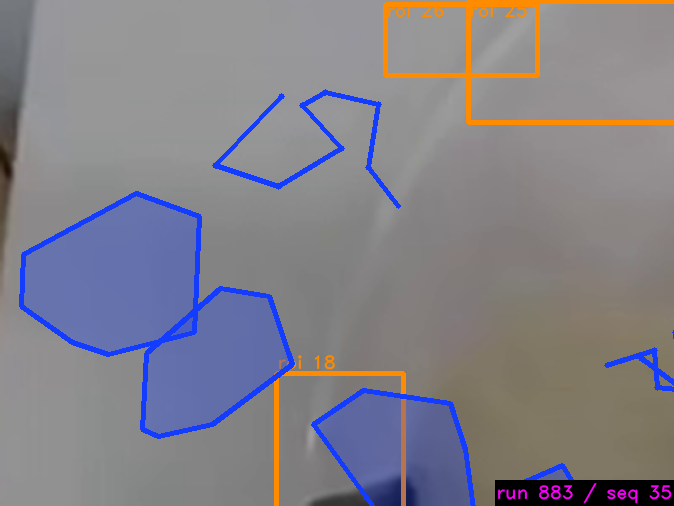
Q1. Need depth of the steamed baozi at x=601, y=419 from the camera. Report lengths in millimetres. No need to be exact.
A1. 228

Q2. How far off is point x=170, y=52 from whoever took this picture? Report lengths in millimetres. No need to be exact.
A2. 276

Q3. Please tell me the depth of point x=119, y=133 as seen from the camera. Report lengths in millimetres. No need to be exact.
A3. 278

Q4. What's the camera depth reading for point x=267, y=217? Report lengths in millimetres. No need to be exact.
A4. 270

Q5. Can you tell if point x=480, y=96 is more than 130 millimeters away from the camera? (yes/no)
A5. Yes.

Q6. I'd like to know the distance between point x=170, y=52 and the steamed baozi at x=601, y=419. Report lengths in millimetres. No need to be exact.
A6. 134

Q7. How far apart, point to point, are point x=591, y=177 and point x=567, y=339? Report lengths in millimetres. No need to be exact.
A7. 38

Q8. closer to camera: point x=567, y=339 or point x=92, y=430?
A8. point x=567, y=339

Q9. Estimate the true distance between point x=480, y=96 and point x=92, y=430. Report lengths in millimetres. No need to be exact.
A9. 120

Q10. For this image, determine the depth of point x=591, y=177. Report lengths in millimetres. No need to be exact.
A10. 244

